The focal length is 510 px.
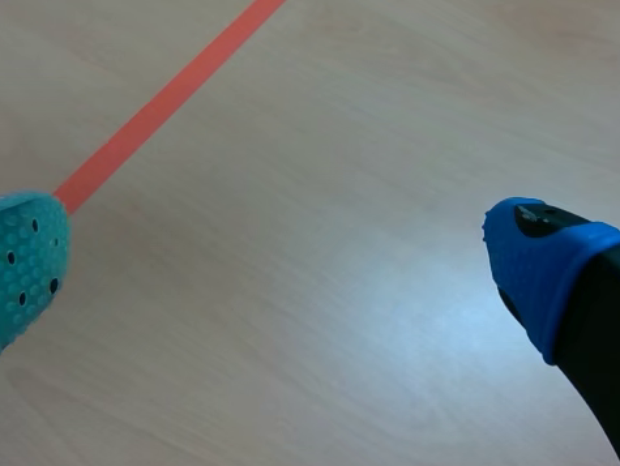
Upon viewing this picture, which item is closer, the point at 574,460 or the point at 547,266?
the point at 547,266

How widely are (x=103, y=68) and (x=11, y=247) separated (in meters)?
0.299

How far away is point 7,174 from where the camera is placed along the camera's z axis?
31.9 centimetres

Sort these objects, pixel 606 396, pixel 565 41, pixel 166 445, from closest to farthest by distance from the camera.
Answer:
pixel 606 396 < pixel 166 445 < pixel 565 41

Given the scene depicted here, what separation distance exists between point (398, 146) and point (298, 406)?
182 millimetres

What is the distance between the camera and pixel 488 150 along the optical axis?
35.5 centimetres

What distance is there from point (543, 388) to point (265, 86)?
0.264 m

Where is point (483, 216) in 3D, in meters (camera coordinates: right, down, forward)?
(0.114, -0.011, 0.331)

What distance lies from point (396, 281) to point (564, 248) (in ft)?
0.727

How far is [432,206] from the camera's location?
1.087ft

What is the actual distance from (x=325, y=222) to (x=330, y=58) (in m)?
0.141

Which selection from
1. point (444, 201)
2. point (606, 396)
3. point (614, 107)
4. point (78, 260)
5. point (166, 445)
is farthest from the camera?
point (614, 107)

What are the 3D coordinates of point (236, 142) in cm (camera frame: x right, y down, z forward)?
(-4.9, -6.1, 34.2)

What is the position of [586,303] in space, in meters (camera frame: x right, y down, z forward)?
(0.046, 0.012, 0.084)

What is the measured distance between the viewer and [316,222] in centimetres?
32.0

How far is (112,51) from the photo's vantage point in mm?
369

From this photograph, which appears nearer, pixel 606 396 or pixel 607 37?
pixel 606 396

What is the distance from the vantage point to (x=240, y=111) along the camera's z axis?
0.353 metres

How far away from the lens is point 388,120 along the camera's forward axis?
1.180 feet

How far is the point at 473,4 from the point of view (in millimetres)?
423

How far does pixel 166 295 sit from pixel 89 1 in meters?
0.252

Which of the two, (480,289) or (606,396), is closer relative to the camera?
(606,396)

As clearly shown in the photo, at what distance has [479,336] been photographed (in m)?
0.296
